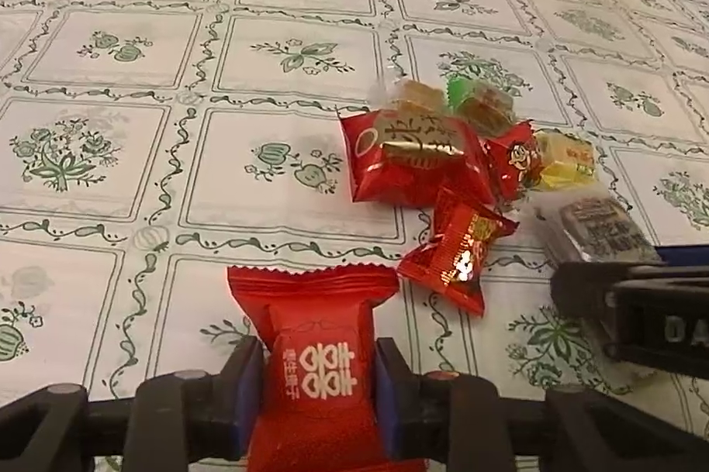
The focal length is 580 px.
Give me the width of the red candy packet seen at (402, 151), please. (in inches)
2.1
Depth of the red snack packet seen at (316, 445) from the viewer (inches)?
5.2
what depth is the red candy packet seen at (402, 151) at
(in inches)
8.3
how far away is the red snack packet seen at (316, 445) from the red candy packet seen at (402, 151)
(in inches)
4.5
